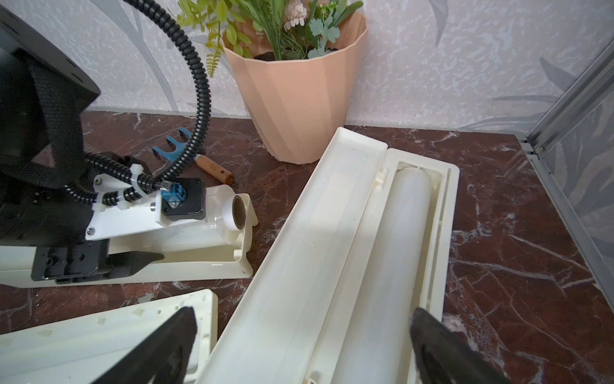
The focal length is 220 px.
Vertical offset of the plant pot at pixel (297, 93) w.r.t. gripper axis, end-effector frame. Use centimetres. Just the number. Use signs: + is down.
-7.1

Give the lateral move that would center the gripper on the plant pot. Use centimetres. Just the number. Use signs: + is right.
-0.6

Determine if the end effector, advanced 30 cm along its pointing direction, would still be short of the plant pot. Return a boolean.
false

